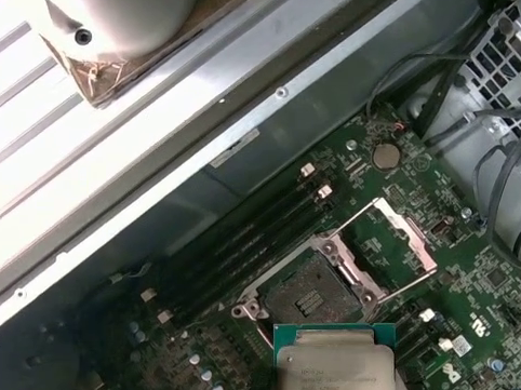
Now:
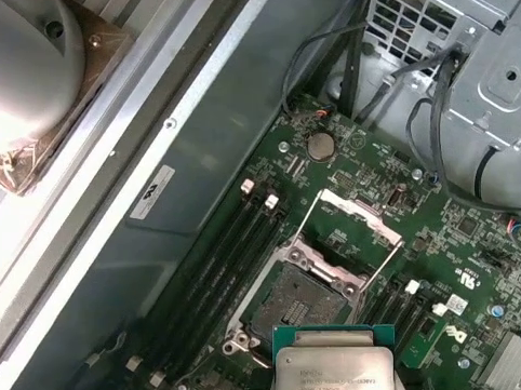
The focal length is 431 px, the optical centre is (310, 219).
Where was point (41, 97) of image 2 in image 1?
[146, 24]
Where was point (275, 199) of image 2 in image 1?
[328, 190]
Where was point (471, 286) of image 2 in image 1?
[480, 334]
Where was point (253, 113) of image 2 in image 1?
[339, 105]
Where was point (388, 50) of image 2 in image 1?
[479, 89]
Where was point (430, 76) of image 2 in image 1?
[510, 126]
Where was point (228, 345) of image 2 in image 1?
[238, 308]
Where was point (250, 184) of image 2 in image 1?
[310, 168]
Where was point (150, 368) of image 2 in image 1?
[161, 305]
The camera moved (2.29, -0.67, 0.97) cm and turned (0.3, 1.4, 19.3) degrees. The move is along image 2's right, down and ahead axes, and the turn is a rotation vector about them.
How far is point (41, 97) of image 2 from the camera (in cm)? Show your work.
Same point in image 1: (146, 24)
Lens distortion: small
Corrected for the turn = (146, 24) rotated by (-0.3, -1.4, -19.3) degrees = (79, 92)
Parallax in x = 79 − 41 = 38 px
Pixels from centre = 79 − 310 = -231 px
Depth = (focal length × move right − pixels from centre × move ahead) ÷ parallax = (431 × 2.29 − (-231) × 0.97) ÷ 38 = (986.99 − (-224.07)) ÷ 38 = 1211.06 ÷ 38 = 31.9 cm
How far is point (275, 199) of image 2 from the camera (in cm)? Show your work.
Same point in image 1: (328, 190)
Lens distortion: small
Corrected for the turn = (328, 190) rotated by (-0.3, -1.4, -19.3) degrees = (307, 190)
Parallax in x = 307 − 275 = 32 px
Pixels from centre = 307 − 310 = -3 px
Depth = (focal length × move right − pixels from centre × move ahead) ÷ parallax = (431 × 2.29 − (-3) × 0.97) ÷ 32 = (986.99 − (-2.91)) ÷ 32 = 989.9 ÷ 32 = 30.9 cm
